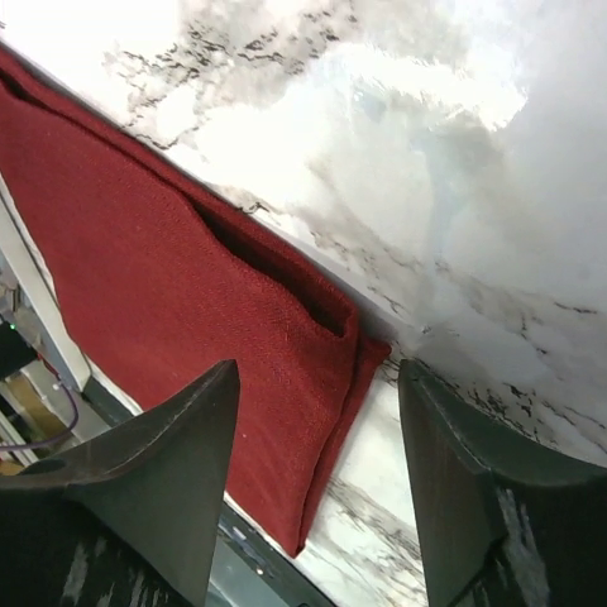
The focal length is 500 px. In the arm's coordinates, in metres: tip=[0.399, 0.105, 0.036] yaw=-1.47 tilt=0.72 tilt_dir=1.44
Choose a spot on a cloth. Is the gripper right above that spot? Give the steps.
Cloth: at (175, 285)
Going straight down, the gripper lands at: (338, 352)
Offset right in the picture ~ -0.098 m
Offset up in the picture ~ -0.025 m, ignoring height (the point only appears above the landing spot because of the viewpoint)
Picture right, in the arm's axes = (cos(yaw), sin(yaw)) = (cos(-1.47), sin(-1.47)) = (0.101, -0.995)
Picture up, in the arm's axes = (-sin(yaw), cos(yaw)) = (0.995, 0.101)
Move = offset right * picture right + offset up * picture up = -0.098 * (0.101, -0.995) + (-0.025) * (0.995, 0.101) = (-0.035, 0.095) m
New position = tip + move = (0.399, 0.105) + (-0.035, 0.095) = (0.364, 0.200) m
Length of the move = sqrt((-0.035)**2 + 0.095**2) = 0.101 m
Lined up (within 0.02 m)? 0.101 >= 0.02, so no
